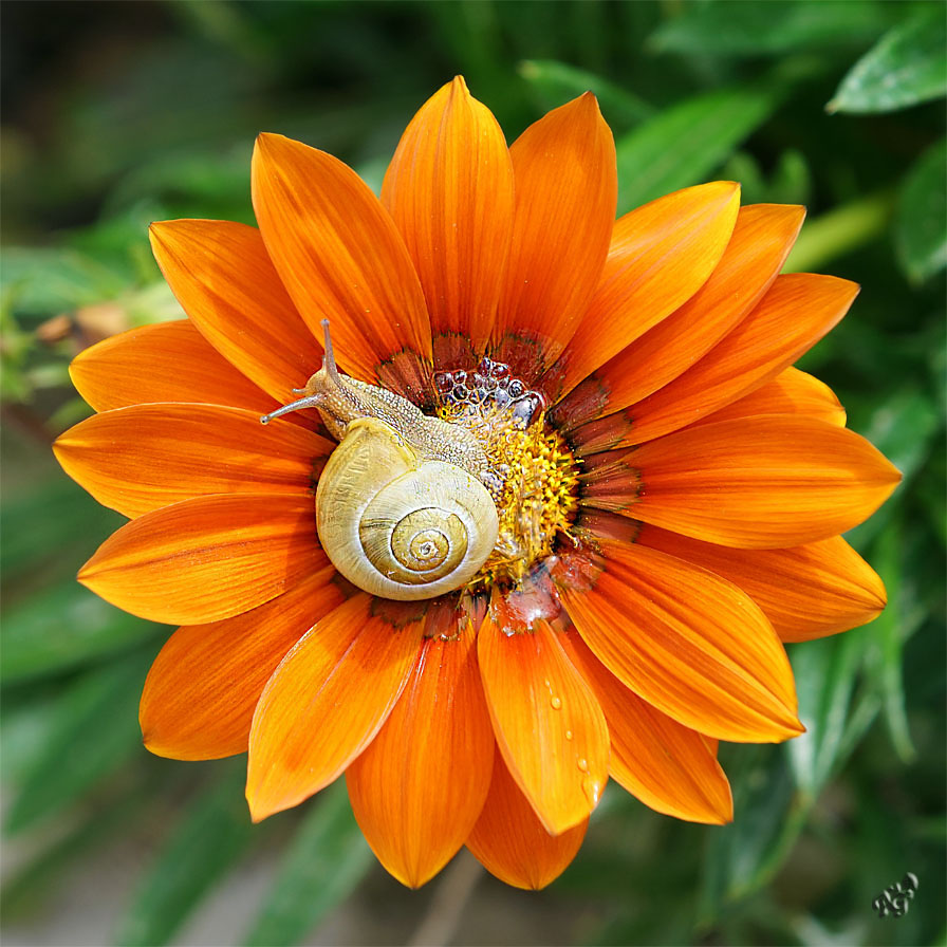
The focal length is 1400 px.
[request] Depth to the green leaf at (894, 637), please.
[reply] It's about 0.152 m away.
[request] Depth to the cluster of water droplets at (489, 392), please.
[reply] It's about 0.137 m away.
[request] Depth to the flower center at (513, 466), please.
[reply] It's about 0.135 m away.
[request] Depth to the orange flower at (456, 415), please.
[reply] It's about 0.137 m away.
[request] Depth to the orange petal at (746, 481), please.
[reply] It's about 0.124 m away.
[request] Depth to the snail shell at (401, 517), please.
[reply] It's about 0.120 m away.
